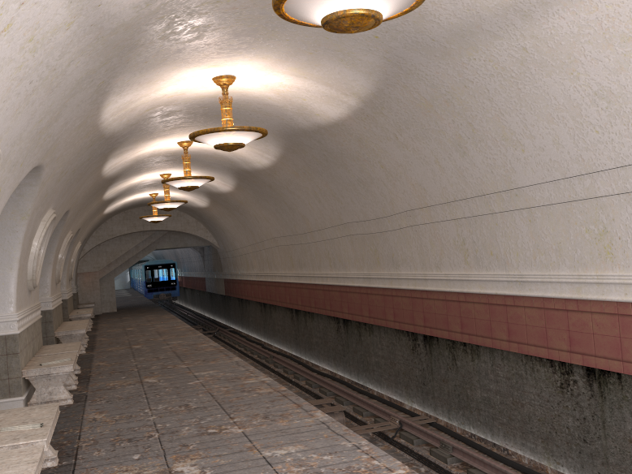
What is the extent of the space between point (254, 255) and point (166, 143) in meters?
9.14

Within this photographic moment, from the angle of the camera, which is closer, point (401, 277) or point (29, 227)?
point (29, 227)

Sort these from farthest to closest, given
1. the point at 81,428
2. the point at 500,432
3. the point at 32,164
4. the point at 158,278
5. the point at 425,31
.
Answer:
1. the point at 158,278
2. the point at 500,432
3. the point at 81,428
4. the point at 32,164
5. the point at 425,31

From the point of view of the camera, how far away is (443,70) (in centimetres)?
732

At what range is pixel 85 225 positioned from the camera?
2058 cm

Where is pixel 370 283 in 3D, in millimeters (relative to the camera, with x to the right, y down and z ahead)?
(984, 837, 12888)

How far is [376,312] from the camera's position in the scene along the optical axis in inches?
503

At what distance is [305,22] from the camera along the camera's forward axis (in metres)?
4.94

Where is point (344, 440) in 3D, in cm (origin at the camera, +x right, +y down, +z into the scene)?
(25, 178, 631)

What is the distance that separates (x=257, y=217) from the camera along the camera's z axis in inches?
772

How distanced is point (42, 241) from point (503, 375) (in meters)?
7.11

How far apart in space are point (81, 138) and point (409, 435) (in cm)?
579

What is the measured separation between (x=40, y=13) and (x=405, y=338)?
28.3 feet

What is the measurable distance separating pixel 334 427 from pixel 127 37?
399 centimetres

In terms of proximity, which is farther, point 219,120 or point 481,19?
point 219,120

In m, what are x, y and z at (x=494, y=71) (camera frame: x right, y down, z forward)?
(1.69, -1.57, 6.77)

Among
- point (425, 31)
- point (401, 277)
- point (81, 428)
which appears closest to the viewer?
point (425, 31)

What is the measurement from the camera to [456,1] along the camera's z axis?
608cm

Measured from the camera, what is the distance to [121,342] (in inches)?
655

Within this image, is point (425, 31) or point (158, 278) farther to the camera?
point (158, 278)

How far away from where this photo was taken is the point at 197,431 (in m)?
7.17

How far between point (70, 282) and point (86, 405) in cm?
1452

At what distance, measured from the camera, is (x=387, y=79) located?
8.19 meters
